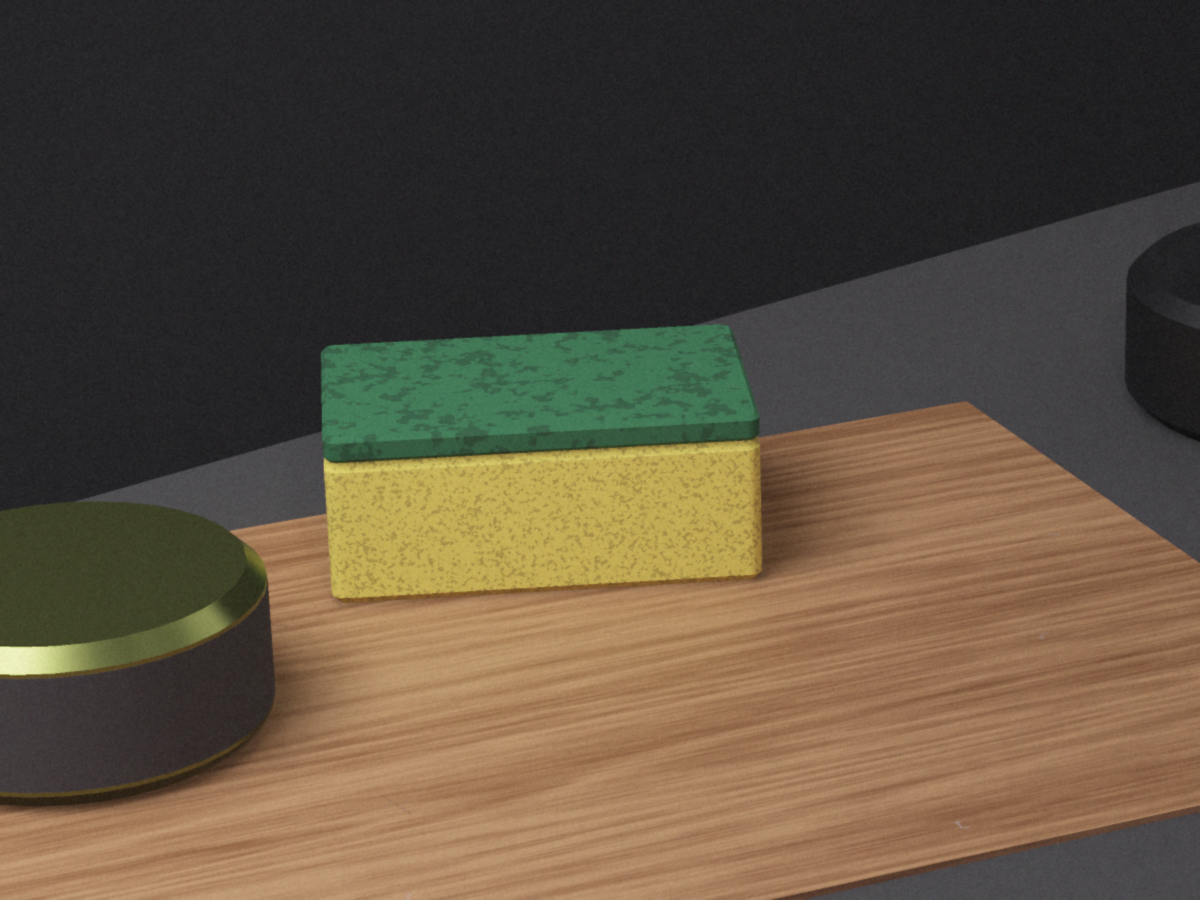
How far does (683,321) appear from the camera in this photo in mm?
1441

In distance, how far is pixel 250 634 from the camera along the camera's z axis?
78.4cm

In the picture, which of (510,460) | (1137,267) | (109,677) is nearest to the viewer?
(109,677)

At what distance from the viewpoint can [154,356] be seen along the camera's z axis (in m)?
1.30

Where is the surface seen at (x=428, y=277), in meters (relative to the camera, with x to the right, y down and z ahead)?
(-0.061, -0.061, 1.362)

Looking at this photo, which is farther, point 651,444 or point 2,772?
point 651,444

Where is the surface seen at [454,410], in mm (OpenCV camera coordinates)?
(-33, -9, 860)

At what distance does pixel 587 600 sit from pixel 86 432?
0.47m

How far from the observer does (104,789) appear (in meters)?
0.77

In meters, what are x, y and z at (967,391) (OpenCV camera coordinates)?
(0.094, -0.015, 0.979)

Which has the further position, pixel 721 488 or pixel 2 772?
pixel 721 488

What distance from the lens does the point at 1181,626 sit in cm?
83.5

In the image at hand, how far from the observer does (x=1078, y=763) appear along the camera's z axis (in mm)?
774

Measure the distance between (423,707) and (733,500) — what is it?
0.09m

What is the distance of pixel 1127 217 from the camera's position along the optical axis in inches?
43.64

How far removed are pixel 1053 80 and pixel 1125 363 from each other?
570 millimetres

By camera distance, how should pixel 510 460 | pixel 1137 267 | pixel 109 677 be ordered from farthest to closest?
pixel 1137 267
pixel 510 460
pixel 109 677

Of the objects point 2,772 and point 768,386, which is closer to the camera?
point 2,772

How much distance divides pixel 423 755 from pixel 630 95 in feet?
2.10

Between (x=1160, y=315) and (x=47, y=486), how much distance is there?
18.89 inches

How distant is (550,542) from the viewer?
0.86 m

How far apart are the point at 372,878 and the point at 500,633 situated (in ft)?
0.38

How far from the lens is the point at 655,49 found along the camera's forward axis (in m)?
1.40
